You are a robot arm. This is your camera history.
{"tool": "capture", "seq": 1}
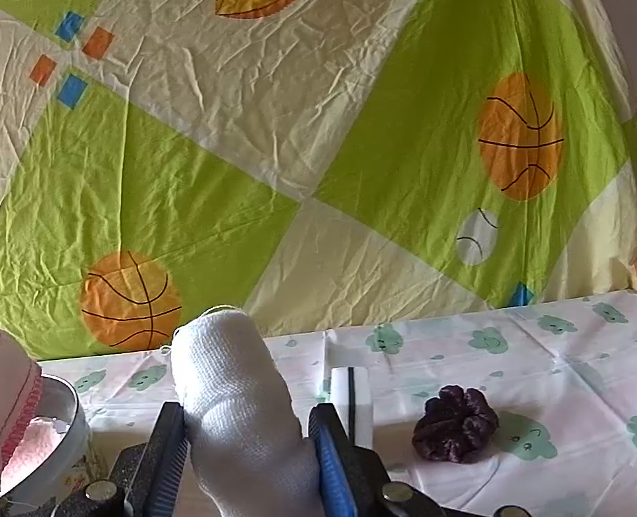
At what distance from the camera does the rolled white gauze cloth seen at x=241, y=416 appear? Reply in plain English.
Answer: Its depth is about 10 centimeters.
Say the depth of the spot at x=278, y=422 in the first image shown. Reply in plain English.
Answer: It's roughly 10 centimeters from the lens.
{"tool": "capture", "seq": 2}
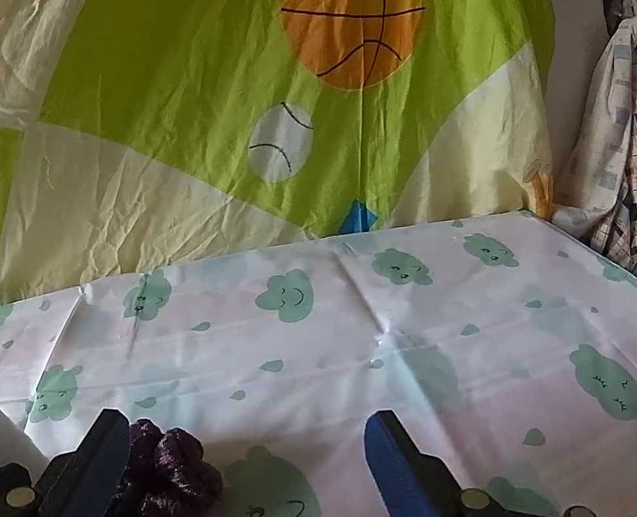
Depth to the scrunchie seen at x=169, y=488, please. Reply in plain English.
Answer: The depth is 13 centimeters.
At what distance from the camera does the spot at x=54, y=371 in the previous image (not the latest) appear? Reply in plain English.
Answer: About 48 centimeters from the camera.
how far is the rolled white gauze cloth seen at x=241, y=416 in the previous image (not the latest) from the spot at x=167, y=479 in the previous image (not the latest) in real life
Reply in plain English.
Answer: Looks like 3 centimeters.
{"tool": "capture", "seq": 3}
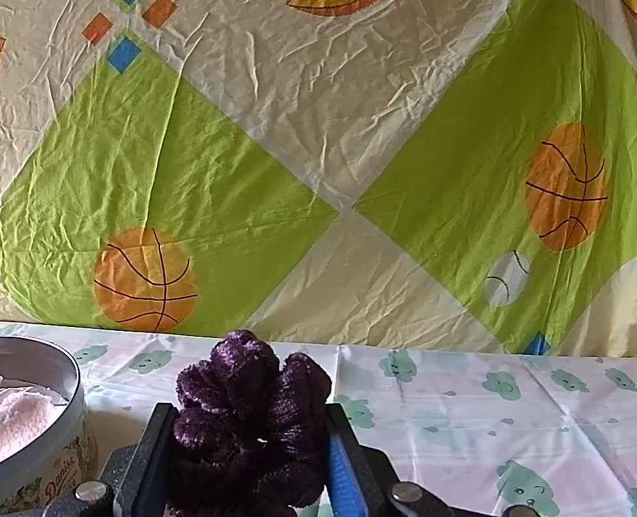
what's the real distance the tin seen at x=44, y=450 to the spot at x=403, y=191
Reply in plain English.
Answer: I'd say 42 centimeters.
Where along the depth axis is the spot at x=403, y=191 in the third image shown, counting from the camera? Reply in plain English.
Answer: Roughly 46 centimeters from the viewpoint.
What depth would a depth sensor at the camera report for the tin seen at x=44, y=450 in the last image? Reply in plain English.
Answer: 16 centimeters, roughly.
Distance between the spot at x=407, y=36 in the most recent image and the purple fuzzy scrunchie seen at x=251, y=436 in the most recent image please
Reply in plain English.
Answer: approx 46 centimeters
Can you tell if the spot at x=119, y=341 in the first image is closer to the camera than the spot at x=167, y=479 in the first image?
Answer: No
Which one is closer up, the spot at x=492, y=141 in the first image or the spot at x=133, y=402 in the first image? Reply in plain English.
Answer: The spot at x=133, y=402 in the first image is in front.
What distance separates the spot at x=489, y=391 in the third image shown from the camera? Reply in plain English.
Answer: Approximately 38 centimeters.
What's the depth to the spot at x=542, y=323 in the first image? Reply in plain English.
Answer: That's 43 centimeters.
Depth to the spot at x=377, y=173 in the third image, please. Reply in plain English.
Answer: Maybe 45 centimeters.
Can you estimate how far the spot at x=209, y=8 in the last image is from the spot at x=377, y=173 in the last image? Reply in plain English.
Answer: I'd say 28 centimeters.
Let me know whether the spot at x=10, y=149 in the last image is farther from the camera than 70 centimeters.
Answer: No
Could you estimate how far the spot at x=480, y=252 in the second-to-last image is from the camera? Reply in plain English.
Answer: It's 34 centimeters away.
